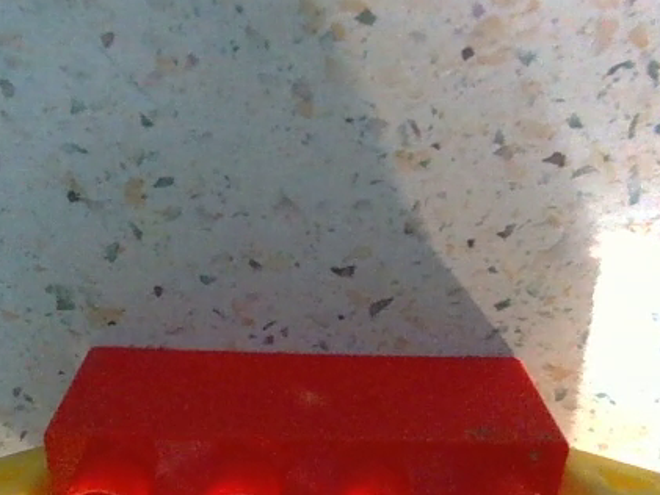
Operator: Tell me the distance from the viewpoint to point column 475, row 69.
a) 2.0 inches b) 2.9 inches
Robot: b)
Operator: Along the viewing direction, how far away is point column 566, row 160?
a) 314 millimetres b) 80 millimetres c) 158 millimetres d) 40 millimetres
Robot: b)
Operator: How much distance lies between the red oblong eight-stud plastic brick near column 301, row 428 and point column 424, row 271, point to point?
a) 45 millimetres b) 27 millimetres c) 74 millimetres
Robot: b)
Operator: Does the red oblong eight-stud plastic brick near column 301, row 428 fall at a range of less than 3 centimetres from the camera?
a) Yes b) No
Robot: b)
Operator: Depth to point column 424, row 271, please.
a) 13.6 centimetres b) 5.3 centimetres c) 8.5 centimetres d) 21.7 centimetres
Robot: c)
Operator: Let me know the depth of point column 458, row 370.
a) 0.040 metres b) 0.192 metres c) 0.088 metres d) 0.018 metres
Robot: c)
